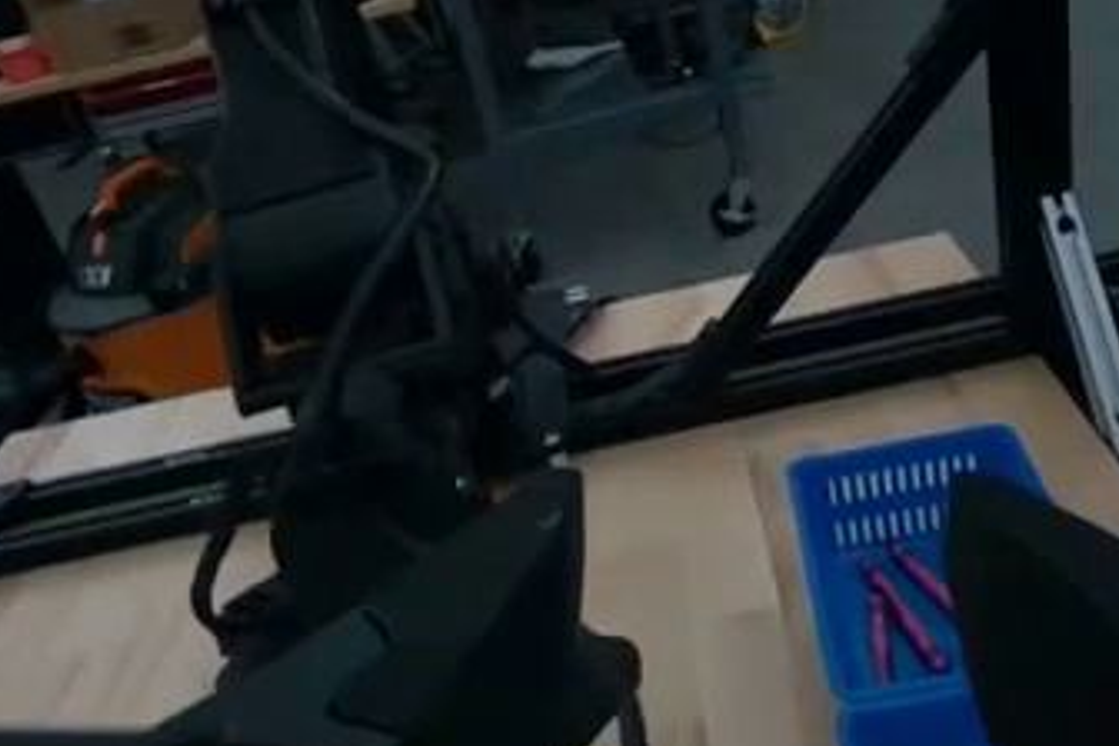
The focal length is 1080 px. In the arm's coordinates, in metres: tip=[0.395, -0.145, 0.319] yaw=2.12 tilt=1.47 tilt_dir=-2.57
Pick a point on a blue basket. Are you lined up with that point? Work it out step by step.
Blue basket: at (874, 494)
Where the gripper would land, going straight down: below the image
Offset right in the image ≈ 0.043 m
Offset up in the image ≈ 0.365 m
Image right, in the arm's axes = (cos(yaw), sin(yaw)) = (cos(2.12), sin(2.12)) = (-0.522, 0.853)
Image up, in the arm's axes = (-sin(yaw), cos(yaw)) = (-0.853, -0.522)
Move = offset right × image right + offset up × image up = 0.043 × (-0.522, 0.853) + 0.365 × (-0.853, -0.522) = (-0.334, -0.154) m
Goal = tip + move = (0.395, -0.145) + (-0.334, -0.154) = (0.061, -0.299) m
Distance to move = √((-0.334)² + (-0.154)²) = 0.368 m
Lined up (within 0.02 m)? 0.368 ≥ 0.02, so no
